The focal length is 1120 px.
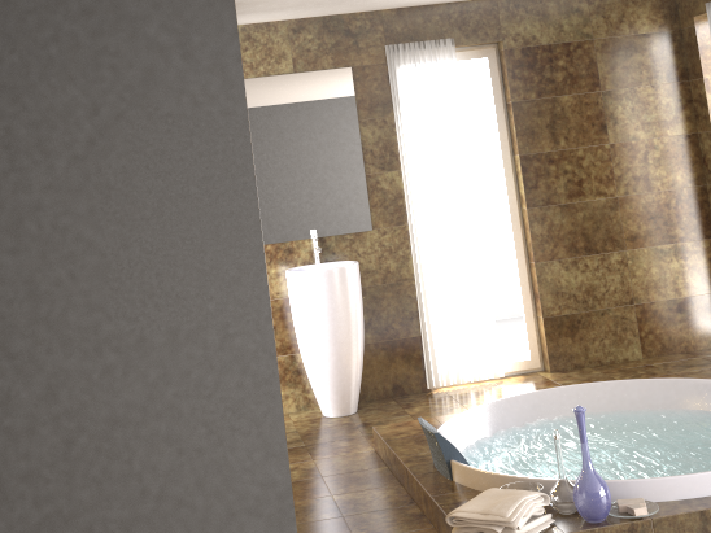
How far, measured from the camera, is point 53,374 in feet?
11.2

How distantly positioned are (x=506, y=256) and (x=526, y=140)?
2811 mm

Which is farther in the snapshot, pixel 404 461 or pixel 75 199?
pixel 404 461

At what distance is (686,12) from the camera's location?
7.55 m

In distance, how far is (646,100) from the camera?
25.2 feet

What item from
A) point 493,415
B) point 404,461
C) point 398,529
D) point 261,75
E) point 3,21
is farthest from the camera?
point 261,75

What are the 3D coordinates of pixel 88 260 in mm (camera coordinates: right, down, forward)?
(-799, -20, 3391)

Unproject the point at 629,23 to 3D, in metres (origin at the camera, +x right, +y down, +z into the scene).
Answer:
(1.89, -1.65, 7.61)

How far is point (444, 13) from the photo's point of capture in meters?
7.39

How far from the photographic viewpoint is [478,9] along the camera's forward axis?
7.43 metres

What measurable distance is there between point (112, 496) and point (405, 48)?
454 cm

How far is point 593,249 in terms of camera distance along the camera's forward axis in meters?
7.68

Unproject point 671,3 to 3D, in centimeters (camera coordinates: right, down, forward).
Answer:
(218, -180, 765)

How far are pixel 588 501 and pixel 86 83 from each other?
2.39m

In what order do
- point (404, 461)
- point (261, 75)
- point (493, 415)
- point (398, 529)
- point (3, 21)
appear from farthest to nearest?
point (261, 75)
point (493, 415)
point (404, 461)
point (398, 529)
point (3, 21)

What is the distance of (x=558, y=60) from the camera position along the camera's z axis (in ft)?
24.8

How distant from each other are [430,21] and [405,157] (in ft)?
3.05

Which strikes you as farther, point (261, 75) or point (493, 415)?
point (261, 75)

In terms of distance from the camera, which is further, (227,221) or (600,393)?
(600,393)

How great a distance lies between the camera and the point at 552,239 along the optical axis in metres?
7.63

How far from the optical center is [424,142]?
7.40 meters

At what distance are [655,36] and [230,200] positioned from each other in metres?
5.05

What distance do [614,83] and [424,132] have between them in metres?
1.37
